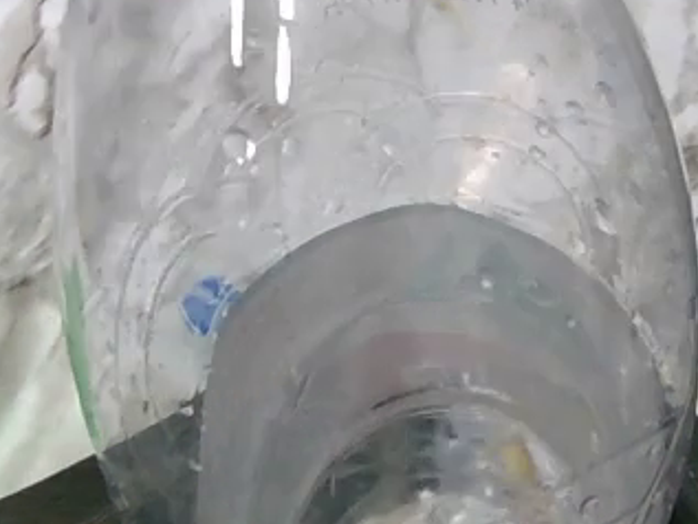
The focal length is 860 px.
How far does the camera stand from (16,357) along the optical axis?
1.186ft

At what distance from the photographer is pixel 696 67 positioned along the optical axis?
14.11 inches

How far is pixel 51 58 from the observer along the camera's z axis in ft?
1.305

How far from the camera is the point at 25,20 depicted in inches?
15.92

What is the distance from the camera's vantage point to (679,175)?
346 mm

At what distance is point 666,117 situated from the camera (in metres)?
0.354

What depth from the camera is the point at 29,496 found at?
0.090m
